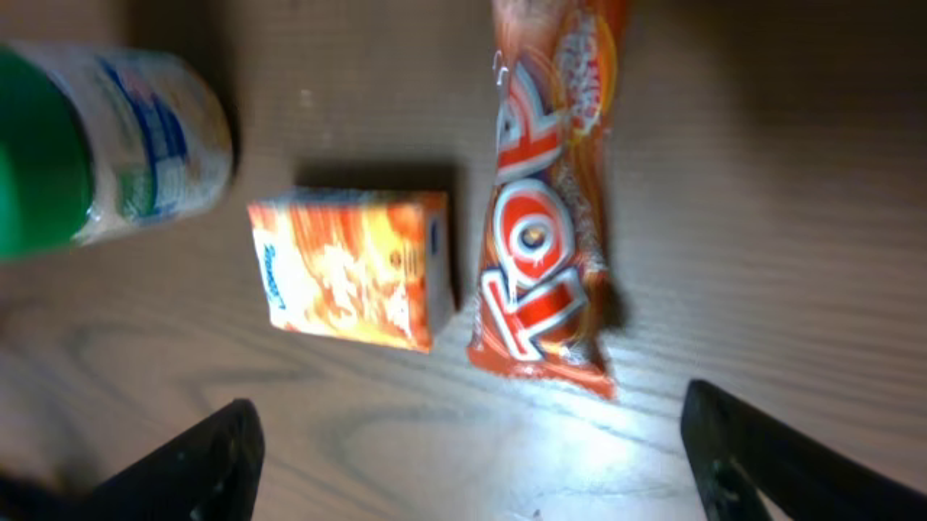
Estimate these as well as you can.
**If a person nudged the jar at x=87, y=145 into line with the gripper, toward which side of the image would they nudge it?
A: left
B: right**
B

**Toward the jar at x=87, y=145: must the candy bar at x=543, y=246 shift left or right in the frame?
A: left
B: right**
A

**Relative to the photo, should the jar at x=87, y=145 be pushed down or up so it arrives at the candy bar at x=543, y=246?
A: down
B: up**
A

